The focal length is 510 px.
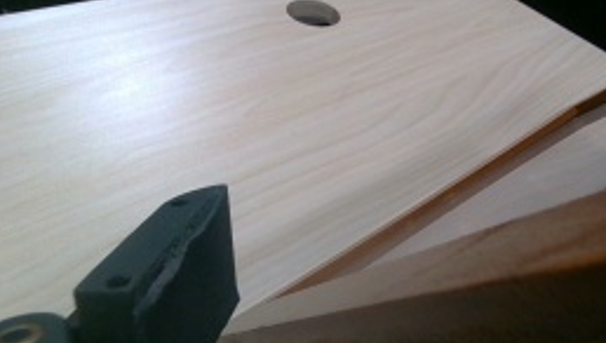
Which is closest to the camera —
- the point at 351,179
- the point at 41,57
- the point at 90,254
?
the point at 90,254

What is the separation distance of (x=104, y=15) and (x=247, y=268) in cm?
26.1

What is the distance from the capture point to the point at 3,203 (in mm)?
282

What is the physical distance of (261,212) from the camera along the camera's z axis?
0.971ft

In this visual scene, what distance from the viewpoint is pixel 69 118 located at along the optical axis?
0.333 meters

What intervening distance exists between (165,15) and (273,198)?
21.4 centimetres

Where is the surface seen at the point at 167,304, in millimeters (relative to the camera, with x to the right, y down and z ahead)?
(-18, 18, 72)

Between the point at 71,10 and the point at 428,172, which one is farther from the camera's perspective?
the point at 71,10

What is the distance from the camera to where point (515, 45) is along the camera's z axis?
0.485 meters

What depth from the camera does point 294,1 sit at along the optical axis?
1.586 feet

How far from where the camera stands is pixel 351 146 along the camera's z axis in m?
0.346

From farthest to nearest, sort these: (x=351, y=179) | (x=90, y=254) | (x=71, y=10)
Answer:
1. (x=71, y=10)
2. (x=351, y=179)
3. (x=90, y=254)

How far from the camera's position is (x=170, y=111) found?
34.9cm

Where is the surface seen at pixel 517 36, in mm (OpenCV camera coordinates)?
(219, -138, 499)

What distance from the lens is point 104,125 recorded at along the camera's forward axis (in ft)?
1.089

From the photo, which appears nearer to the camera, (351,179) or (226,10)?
(351,179)

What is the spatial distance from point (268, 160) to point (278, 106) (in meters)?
0.056

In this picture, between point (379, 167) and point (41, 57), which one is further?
point (41, 57)

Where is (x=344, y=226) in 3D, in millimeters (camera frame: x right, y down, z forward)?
(25, 32, 296)

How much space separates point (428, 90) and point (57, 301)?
29.6 cm

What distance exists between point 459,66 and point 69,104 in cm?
30.5

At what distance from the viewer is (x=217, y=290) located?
0.285 ft

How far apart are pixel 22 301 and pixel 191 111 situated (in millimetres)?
156
